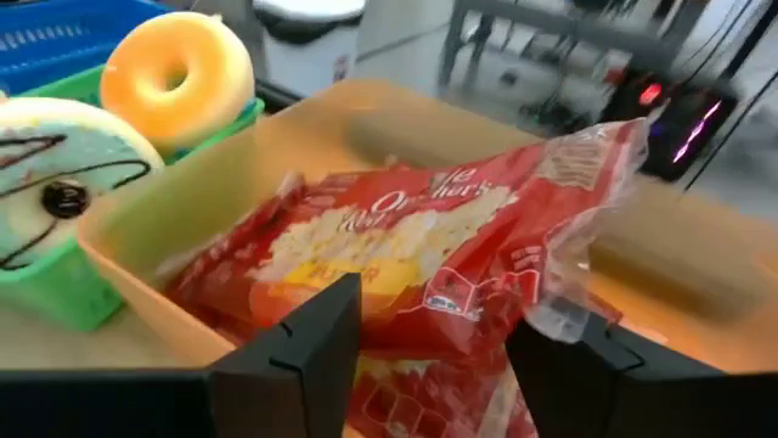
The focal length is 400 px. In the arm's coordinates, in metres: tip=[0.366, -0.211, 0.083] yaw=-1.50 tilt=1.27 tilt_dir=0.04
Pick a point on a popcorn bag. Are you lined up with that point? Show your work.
Popcorn bag: pixel (413, 263)
Going straight down, the gripper lands at: (429, 288)
Offset right in the image: about -0.005 m
Offset up in the image: about 0.002 m
Image right, in the arm's axes = (cos(yaw), sin(yaw)) = (cos(-1.50), sin(-1.50)) = (0.071, -0.997)
Image up, in the arm's axes = (-sin(yaw), cos(yaw)) = (0.997, 0.071)
Move = offset right * image right + offset up * image up = -0.005 * (0.071, -0.997) + 0.002 * (0.997, 0.071) = (0.002, 0.005) m
Goal = tip + move = (0.366, -0.211) + (0.002, 0.005) = (0.368, -0.206) m
Length of the move = sqrt(0.002^2 + 0.005^2) = 0.005 m
Lined up (within 0.02 m)? 0.005 < 0.02, so yes
